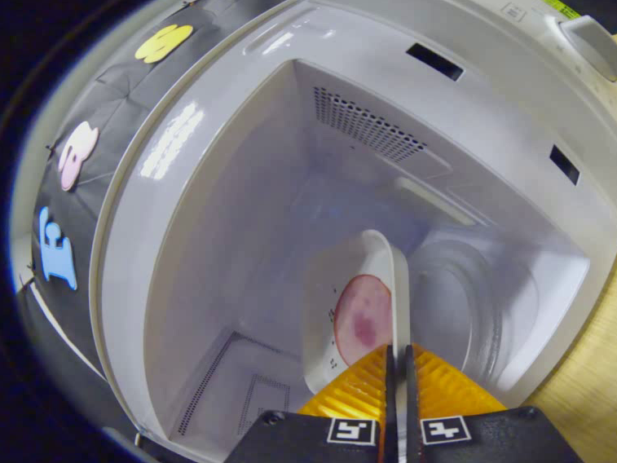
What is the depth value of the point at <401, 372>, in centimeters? Depth: 10.2 centimeters.
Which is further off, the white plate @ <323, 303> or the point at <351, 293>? The white plate @ <323, 303>, by depth.
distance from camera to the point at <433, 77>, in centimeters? I'd say 7.0 centimeters.
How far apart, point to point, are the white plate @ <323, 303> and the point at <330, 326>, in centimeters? My estimate is 2.4 centimeters.
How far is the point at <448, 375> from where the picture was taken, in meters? Maybe 0.084 meters.
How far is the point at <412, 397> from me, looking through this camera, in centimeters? The camera is 7.2 centimeters from the point at <412, 397>.
